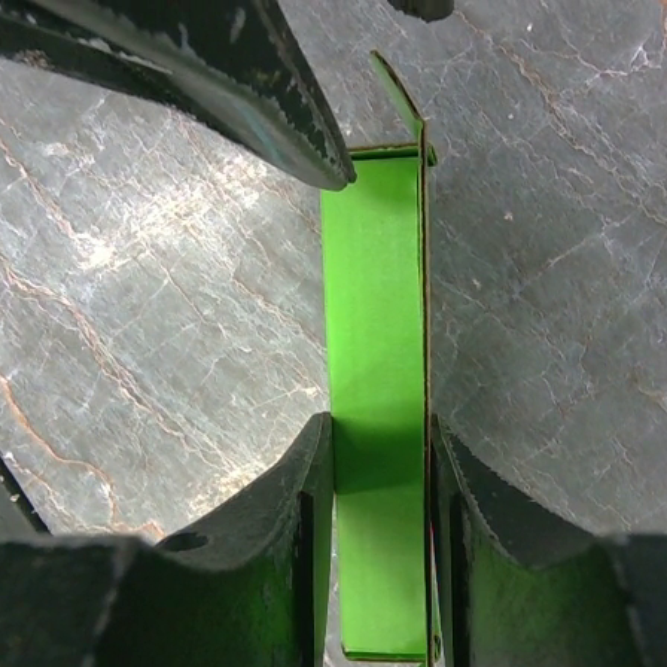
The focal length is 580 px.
how big is the long green strip at (371,219) lengthwise
Answer in m. 0.123 meters
Quick one: depth of the long green strip at (371,219)? Answer in m. 0.127 meters
how wide would u say the long green strip at (371,219) is
Answer in m. 0.022 meters
